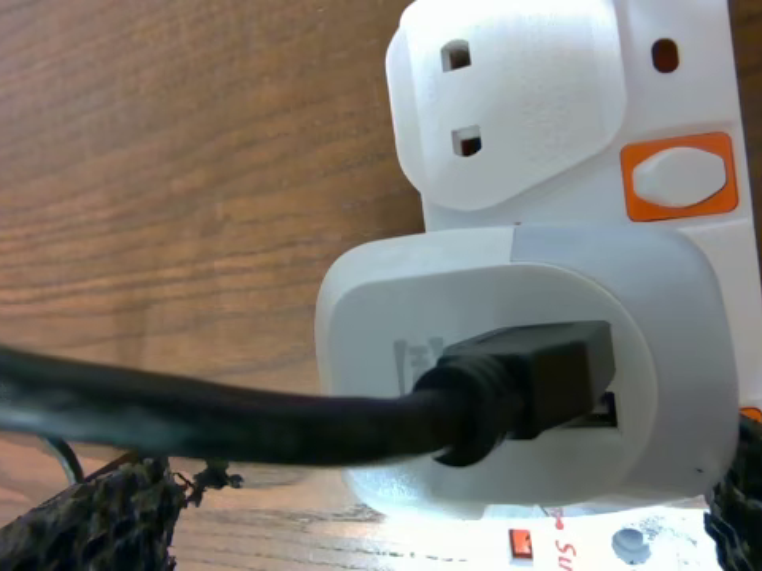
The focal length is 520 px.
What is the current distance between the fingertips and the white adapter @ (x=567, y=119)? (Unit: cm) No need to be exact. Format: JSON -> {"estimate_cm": 7}
